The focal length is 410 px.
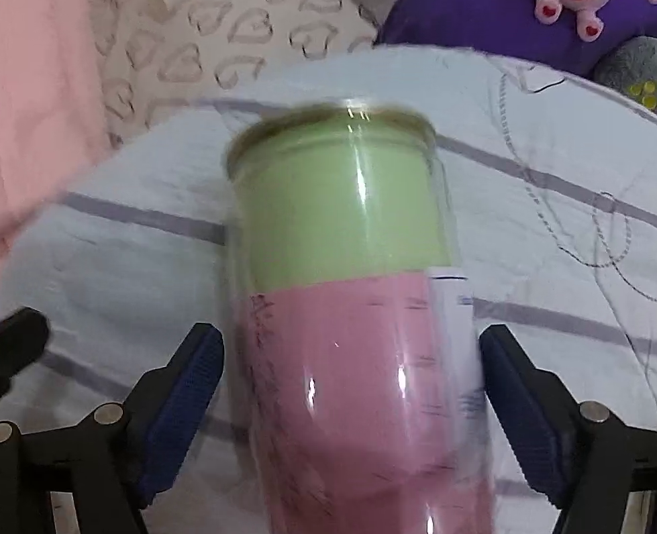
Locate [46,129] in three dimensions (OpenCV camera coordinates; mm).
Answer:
(-355, -160, 409)

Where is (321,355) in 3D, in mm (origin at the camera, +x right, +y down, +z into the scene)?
(-2, 20, 92)

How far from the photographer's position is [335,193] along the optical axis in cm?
9.7

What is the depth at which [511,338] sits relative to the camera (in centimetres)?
10.1

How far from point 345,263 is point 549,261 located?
0.11 m

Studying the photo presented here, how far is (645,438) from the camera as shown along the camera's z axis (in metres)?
0.06

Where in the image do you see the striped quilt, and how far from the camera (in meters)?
(591,235), 0.158 meters

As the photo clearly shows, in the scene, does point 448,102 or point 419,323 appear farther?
point 448,102

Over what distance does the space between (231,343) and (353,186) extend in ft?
0.27

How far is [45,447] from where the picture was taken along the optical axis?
0.07 m

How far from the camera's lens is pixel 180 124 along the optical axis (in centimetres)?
16.9

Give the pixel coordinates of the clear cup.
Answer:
[356,342]

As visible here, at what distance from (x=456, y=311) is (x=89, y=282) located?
0.14 meters

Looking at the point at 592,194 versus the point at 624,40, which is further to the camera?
the point at 624,40

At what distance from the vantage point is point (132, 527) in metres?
0.05

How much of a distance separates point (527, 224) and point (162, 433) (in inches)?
5.99

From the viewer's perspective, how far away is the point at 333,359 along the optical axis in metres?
0.09

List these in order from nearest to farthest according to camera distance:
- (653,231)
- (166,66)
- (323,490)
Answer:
1. (323,490)
2. (653,231)
3. (166,66)

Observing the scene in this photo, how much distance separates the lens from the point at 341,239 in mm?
95
